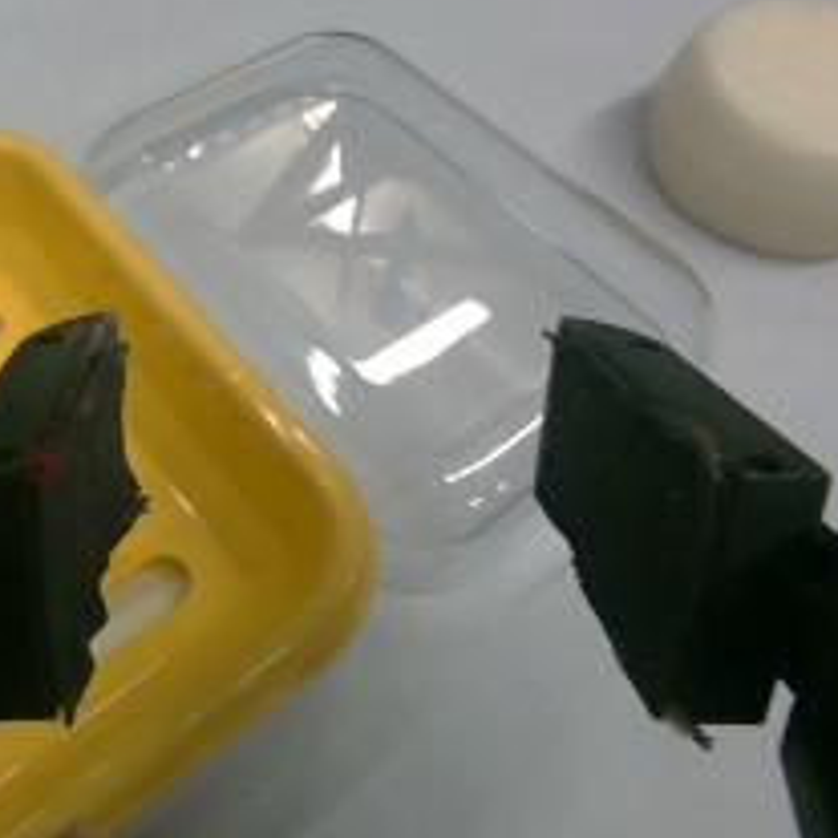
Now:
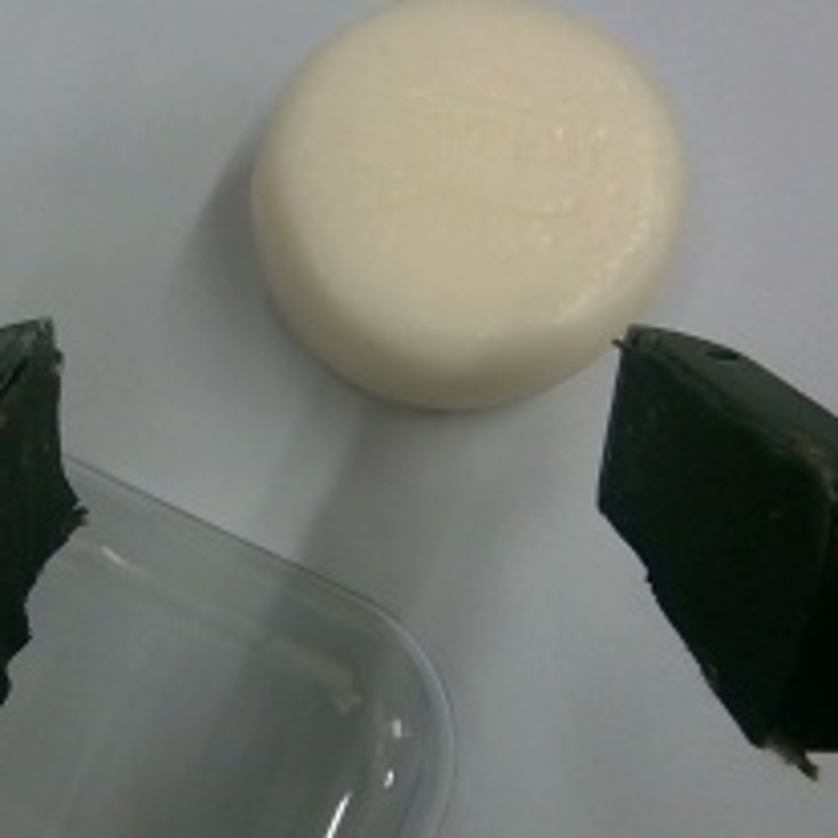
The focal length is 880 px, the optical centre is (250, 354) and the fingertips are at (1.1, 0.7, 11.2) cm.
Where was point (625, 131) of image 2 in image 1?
out of view
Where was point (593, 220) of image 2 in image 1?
out of view
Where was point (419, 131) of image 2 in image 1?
[794, 43]
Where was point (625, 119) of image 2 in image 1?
out of view
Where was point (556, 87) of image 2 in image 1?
out of view
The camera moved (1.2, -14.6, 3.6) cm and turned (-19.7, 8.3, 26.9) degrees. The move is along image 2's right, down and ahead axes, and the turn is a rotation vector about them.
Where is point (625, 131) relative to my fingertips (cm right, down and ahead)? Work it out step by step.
Same point in image 1: out of view, so can't triangulate
Depth by eye ≈ 13.5 cm
Right of the camera = (x − centre x) × depth ÷ focal length = (625 − 250) × 13.5 ÷ 880 = 5.8 cm
Down from the camera = (y − centre y) × depth ÷ focal length = (131 − 354) × 13.5 ÷ 880 = -3.4 cm
From the fingertips = (right, down, depth) − fingertips = (5.8, -3.4, 13.5) − (1.1, 0.7, 11.2) = (4.7, -4.1, 2.3) cm
Between the fingers? no
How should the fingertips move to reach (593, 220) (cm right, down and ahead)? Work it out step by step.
Same point in image 1: out of view, so can't triangulate
Depth by eye ≈ 13.1 cm
Right of the camera = (x − centre x) × depth ÷ focal length = (593 − 250) × 13.1 ÷ 880 = 5.1 cm
Down from the camera = (y − centre y) × depth ÷ focal length = (220 − 354) × 13.1 ÷ 880 = -2.0 cm
From the fingertips = (right, down, depth) − fingertips = (5.1, -2.0, 13.1) − (1.1, 0.7, 11.2) = (4.0, -2.7, 1.9) cm
Between the fingers? no
